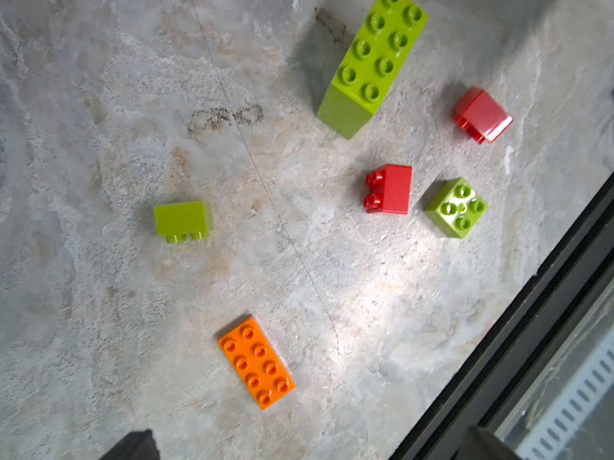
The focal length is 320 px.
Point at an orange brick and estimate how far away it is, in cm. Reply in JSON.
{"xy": [256, 363], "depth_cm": 24.8}
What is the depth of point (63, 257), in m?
0.229
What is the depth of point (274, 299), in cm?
25.5
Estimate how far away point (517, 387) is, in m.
0.295
